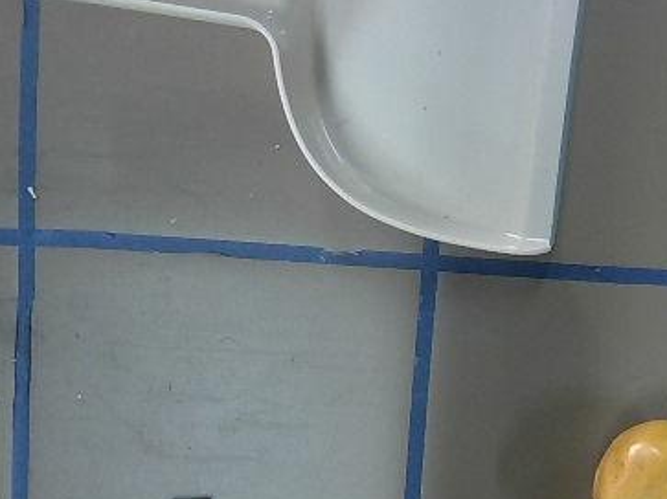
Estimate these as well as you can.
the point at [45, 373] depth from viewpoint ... 52.6cm
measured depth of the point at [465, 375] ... 50.5cm
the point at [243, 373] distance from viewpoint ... 51.6cm
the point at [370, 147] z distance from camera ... 50.2cm
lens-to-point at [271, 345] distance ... 51.4cm
